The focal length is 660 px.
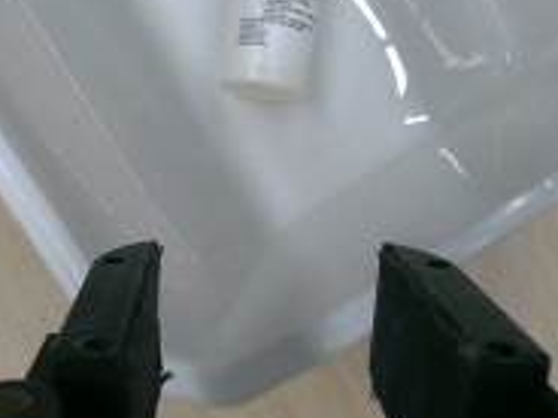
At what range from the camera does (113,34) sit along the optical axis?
0.25m

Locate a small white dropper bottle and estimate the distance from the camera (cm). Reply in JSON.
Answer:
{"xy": [268, 25], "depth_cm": 22.8}

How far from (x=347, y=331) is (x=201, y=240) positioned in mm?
138

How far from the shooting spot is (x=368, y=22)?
0.26 metres

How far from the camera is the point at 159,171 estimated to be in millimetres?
251

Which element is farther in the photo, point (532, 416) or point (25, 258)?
point (25, 258)

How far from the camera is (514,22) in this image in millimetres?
271

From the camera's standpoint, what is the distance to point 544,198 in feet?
0.44

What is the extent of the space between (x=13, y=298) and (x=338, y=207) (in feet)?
0.43

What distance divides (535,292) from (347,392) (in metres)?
0.09

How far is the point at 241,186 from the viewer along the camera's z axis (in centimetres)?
25.7

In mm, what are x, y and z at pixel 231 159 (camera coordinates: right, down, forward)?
(-19, -19, 256)

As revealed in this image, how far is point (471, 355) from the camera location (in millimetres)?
75

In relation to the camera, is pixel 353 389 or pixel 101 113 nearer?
pixel 101 113

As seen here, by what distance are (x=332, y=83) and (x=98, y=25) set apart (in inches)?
3.60

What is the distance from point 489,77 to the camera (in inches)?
10.64

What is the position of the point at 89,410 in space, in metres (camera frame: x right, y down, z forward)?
(-0.022, 0.023, 0.072)

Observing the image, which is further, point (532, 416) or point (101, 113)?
point (101, 113)
